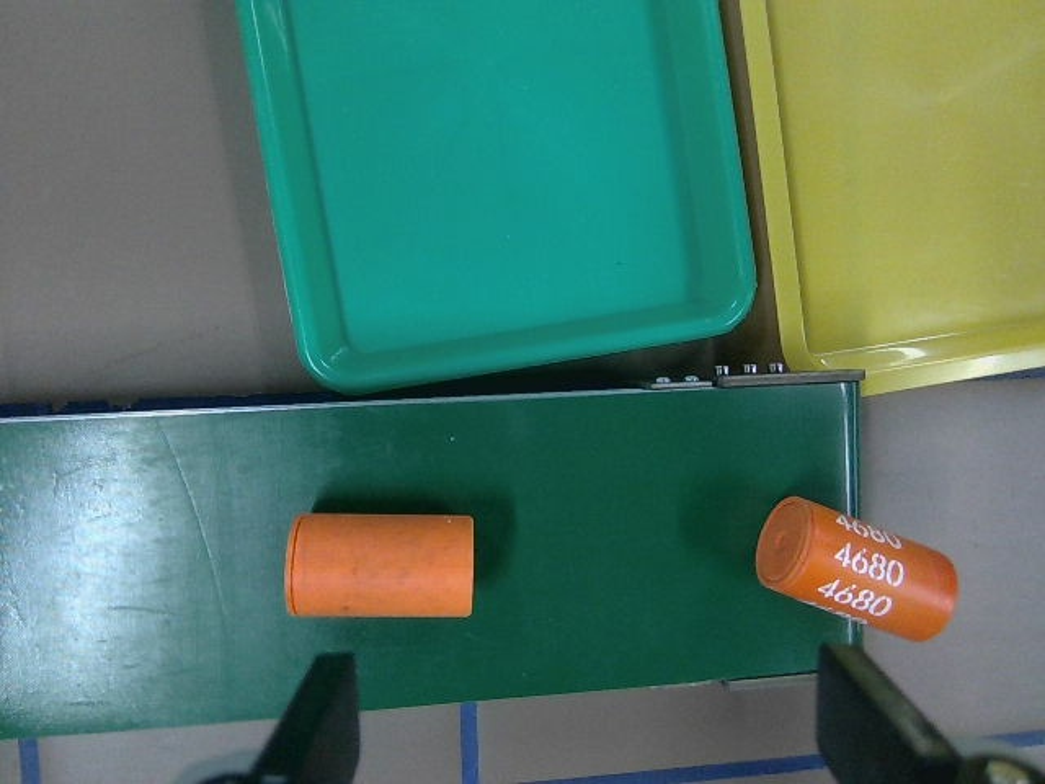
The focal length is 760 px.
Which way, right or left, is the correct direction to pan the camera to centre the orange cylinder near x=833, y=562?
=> Right
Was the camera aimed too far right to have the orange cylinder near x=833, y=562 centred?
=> No
